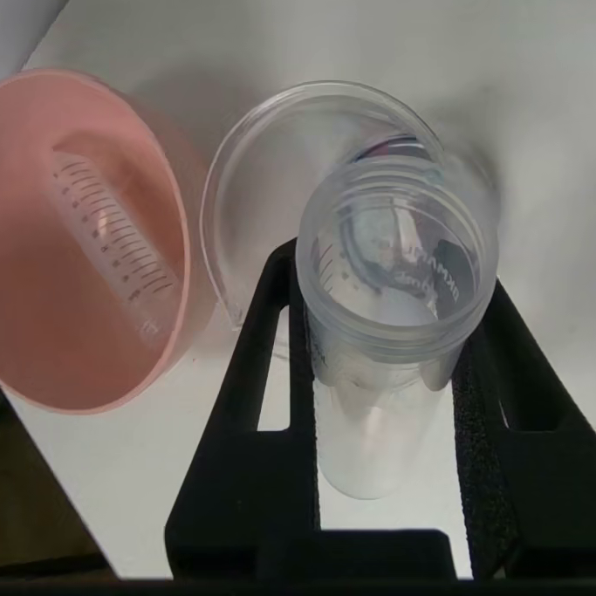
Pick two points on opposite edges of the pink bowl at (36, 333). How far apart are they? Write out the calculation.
Physical size ≈ 14.8 cm
Edges: (12, 77), (109, 407)
Size in the image = √((109 − 12)² + (407 − 77)²) = 344 px
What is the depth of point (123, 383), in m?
0.26
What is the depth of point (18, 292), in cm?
29.4
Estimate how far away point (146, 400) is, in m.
0.34
